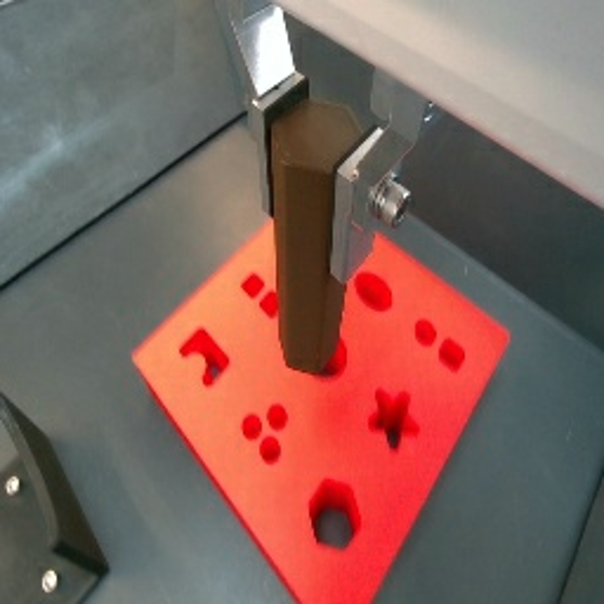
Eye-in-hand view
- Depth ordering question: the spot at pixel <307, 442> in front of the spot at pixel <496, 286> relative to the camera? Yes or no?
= Yes
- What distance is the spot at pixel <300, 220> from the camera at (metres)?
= 0.133
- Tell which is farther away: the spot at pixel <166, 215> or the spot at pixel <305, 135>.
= spot at pixel <166, 215>
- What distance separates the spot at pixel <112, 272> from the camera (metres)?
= 0.419
